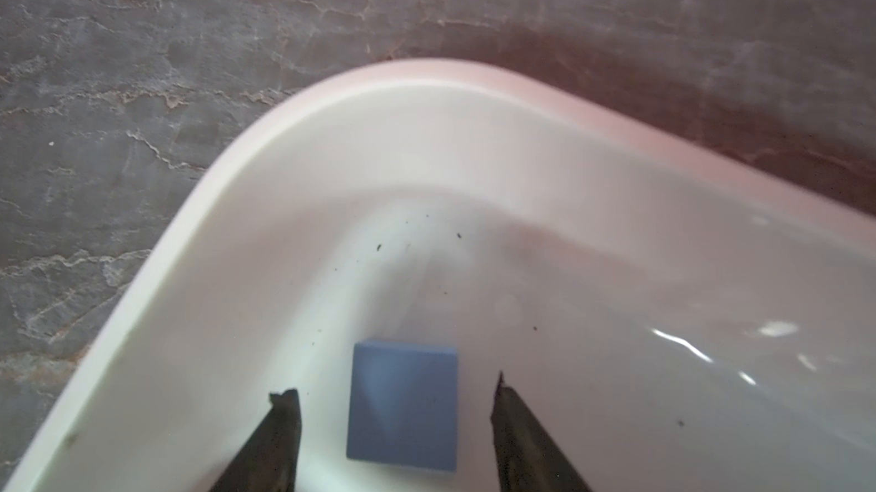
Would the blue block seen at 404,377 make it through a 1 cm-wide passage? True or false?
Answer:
false
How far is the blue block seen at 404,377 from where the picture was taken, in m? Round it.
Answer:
approximately 0.10 m
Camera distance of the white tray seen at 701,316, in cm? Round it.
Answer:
approximately 10 cm
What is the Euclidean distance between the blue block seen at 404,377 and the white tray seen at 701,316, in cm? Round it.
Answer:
approximately 8 cm
